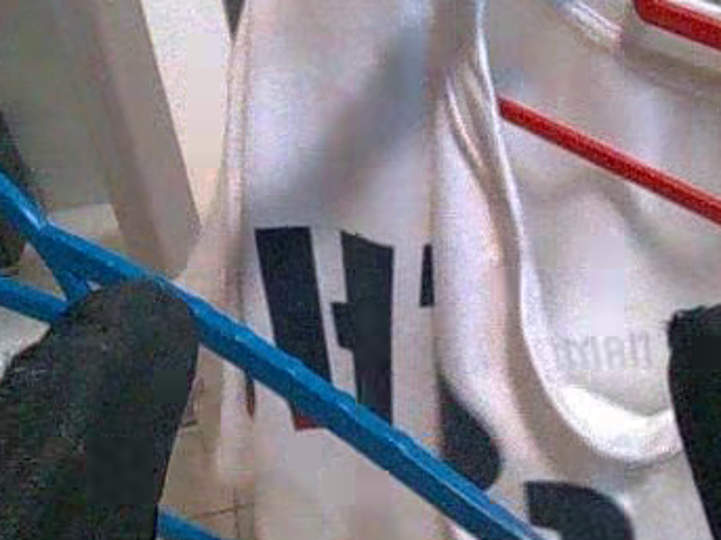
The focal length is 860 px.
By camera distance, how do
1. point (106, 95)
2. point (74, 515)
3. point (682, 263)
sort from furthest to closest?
1. point (106, 95)
2. point (682, 263)
3. point (74, 515)

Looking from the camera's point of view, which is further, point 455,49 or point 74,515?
point 455,49

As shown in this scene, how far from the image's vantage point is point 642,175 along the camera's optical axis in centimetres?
28.4

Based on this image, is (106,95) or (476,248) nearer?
(476,248)

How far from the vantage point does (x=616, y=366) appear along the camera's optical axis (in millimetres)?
307

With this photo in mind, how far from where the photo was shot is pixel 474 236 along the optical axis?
1.018 ft

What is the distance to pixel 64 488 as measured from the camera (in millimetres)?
66

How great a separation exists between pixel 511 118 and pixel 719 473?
0.228 metres

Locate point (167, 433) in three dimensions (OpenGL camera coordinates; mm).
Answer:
(-21, -18, -94)

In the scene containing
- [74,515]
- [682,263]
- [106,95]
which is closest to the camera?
[74,515]

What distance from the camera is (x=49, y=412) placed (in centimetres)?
7.2

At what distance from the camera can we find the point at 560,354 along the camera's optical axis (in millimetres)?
316

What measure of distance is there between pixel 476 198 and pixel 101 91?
70.9cm

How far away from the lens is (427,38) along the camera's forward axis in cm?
30.0

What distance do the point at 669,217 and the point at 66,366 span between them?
0.251 metres

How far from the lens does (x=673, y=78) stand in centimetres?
27.4

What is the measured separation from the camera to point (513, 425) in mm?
315

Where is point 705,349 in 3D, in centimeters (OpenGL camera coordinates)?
(3.8, -0.9, -9.4)

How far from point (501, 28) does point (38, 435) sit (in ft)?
0.841

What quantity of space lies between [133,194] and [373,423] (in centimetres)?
88.7

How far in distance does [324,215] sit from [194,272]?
7.4cm

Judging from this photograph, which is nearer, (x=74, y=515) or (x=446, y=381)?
(x=74, y=515)

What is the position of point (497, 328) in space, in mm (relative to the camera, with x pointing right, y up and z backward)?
(50, -22, -314)
